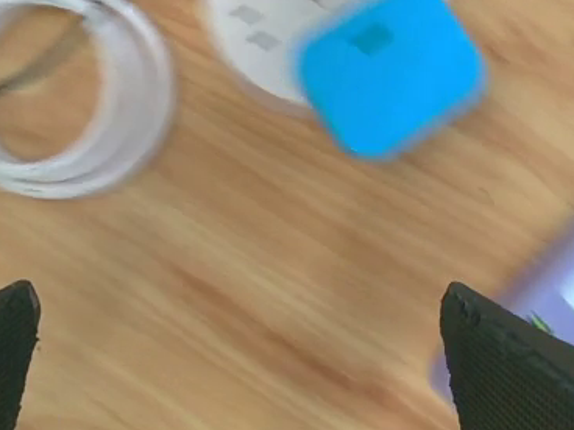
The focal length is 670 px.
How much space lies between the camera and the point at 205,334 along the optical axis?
0.293 m

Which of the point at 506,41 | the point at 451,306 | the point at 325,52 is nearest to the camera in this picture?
the point at 451,306

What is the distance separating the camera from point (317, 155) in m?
0.302

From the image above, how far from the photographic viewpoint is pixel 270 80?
27.4cm

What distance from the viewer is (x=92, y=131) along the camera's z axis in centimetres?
28.5

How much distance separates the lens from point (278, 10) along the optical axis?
0.905ft

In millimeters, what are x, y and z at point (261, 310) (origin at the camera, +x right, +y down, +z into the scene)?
(-12, 42, 296)

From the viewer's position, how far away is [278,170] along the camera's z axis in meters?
0.300

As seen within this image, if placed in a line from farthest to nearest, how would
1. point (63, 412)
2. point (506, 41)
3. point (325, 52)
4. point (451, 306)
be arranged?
1. point (506, 41)
2. point (63, 412)
3. point (325, 52)
4. point (451, 306)

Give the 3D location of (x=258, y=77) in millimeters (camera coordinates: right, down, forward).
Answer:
(-12, -56, 274)

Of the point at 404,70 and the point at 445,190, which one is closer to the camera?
the point at 404,70

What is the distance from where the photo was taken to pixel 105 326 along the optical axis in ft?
0.954

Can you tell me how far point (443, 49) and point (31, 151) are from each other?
0.592 feet

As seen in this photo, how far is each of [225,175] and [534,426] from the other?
0.216 metres

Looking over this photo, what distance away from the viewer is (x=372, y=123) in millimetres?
258

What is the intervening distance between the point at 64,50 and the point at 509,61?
202 millimetres

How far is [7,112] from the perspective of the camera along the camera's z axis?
29.4cm

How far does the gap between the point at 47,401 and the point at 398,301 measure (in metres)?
0.159

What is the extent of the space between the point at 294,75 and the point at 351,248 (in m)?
0.081

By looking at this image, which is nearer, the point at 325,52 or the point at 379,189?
the point at 325,52

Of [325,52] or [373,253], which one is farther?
[373,253]

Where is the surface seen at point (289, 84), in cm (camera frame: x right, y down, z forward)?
(0.1, -5.3, 27.4)
